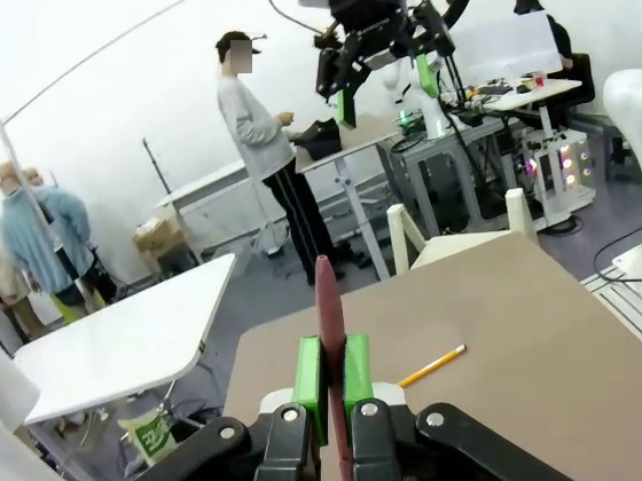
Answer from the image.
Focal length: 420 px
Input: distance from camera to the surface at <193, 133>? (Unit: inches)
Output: 151.2 in, roughly.
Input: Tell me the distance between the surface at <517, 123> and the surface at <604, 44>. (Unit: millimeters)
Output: ~1170 mm
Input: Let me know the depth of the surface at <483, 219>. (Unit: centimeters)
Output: It's roughly 241.5 cm from the lens.
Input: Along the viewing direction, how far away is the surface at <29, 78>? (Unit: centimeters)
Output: The depth is 348.7 cm.
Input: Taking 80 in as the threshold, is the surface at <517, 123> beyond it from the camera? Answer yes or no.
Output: yes
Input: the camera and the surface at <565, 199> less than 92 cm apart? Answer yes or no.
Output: no
